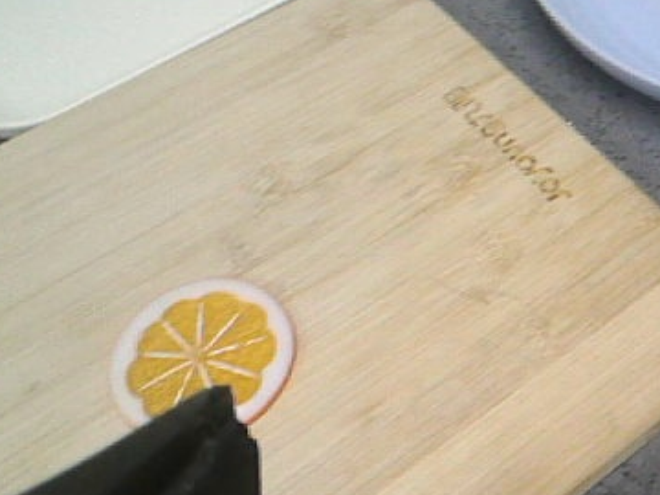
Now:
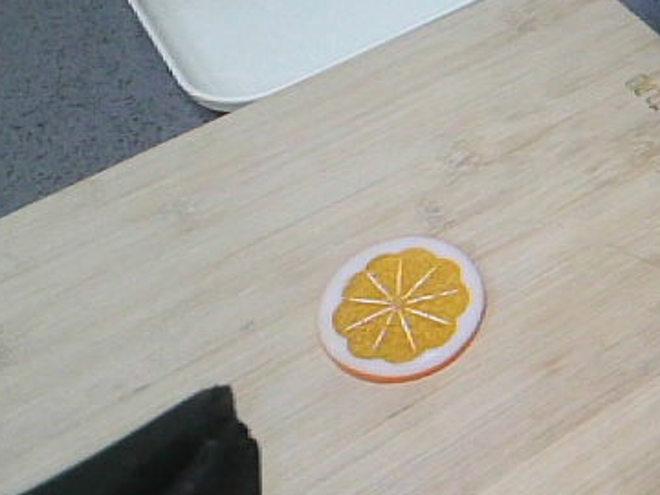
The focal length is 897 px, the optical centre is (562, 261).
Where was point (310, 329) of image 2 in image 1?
[102, 388]
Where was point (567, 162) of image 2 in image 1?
[383, 186]
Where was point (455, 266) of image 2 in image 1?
[261, 311]
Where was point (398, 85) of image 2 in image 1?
[197, 103]
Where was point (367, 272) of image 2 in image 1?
[164, 322]
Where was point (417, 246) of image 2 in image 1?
[218, 290]
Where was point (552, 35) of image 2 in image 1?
[366, 43]
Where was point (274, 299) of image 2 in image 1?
[60, 359]
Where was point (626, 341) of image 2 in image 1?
[444, 383]
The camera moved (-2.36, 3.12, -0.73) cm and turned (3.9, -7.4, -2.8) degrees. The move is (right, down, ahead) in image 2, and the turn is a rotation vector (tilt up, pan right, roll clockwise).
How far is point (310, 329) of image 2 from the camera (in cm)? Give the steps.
In image 1: (102, 388)
Lens distortion: small
With the camera's turn undone = (102, 388) rotated by (-3.9, 7.4, 2.8) degrees = (229, 423)
Shift in y = 423 - 329 = 94 px
Pixels from centre = 423 - 261 = 162 px
Depth = (focal length · move down - pixels from centre · move ahead) / shift = (897 · 3.12 - 162 · (-0.73)) / 94 = (2798.64 - (-118.26)) / 94 = 2916.9 / 94 = 31.0 cm
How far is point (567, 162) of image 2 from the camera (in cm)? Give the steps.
In image 1: (383, 186)
Lens distortion: small
With the camera's turn undone = (383, 186) rotated by (-3.9, 7.4, 2.8) degrees = (504, 242)
Shift in y = 242 - 162 = 80 px
Pixels from centre = 242 - 261 = -19 px
Depth = (focal length · move down - pixels from centre · move ahead) / shift = (897 · 3.12 - (-19) · (-0.73)) / 80 = (2798.64 - 13.87) / 80 = 2784.77 / 80 = 34.8 cm
